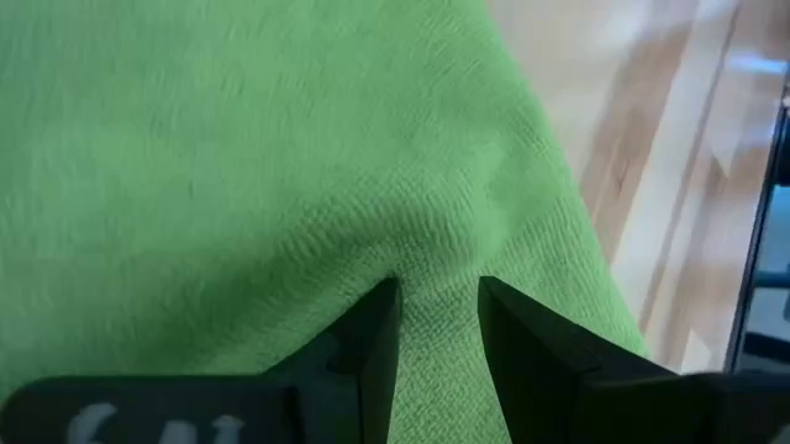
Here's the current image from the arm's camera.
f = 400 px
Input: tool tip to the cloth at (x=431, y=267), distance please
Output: about 0.8cm
